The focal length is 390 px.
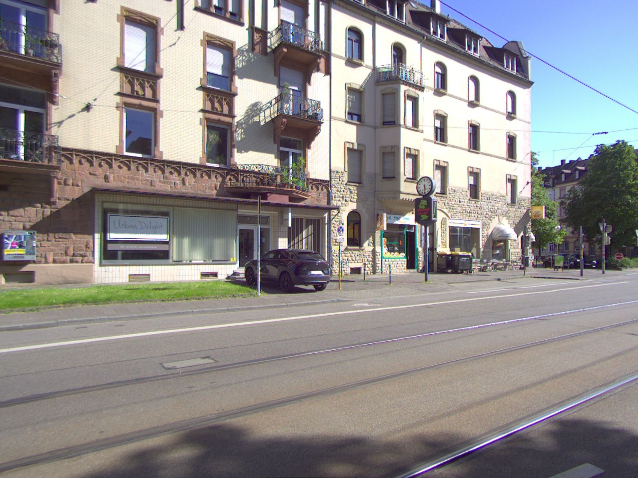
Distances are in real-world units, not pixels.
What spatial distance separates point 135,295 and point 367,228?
1511 cm

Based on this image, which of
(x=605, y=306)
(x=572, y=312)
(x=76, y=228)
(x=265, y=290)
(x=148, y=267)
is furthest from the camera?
(x=148, y=267)

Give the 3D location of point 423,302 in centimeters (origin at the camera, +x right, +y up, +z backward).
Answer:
(299, -175, -1135)

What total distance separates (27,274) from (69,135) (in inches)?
205

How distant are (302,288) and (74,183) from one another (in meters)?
9.64

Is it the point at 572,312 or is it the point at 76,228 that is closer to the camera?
the point at 572,312

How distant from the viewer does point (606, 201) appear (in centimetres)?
4453

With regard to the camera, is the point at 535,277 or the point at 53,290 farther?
the point at 535,277

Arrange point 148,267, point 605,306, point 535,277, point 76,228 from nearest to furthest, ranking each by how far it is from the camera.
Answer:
point 605,306, point 76,228, point 148,267, point 535,277

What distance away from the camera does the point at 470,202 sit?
1154 inches

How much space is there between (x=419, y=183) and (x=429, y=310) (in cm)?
1158

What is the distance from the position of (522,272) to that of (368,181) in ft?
37.6

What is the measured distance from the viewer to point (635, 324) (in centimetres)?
788

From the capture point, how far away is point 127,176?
15888mm

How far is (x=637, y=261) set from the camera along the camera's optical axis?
125 ft

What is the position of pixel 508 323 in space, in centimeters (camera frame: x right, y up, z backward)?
(375, -161, -792)

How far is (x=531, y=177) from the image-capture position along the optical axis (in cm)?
3945

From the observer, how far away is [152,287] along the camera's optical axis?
11683 mm

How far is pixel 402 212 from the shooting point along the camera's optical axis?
24.9 m

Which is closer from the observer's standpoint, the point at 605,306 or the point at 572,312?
the point at 572,312

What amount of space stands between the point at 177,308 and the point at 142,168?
8.60 meters

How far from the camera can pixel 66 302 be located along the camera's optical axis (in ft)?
32.0

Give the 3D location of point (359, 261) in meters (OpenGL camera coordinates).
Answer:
(2.32, -1.25, -22.96)
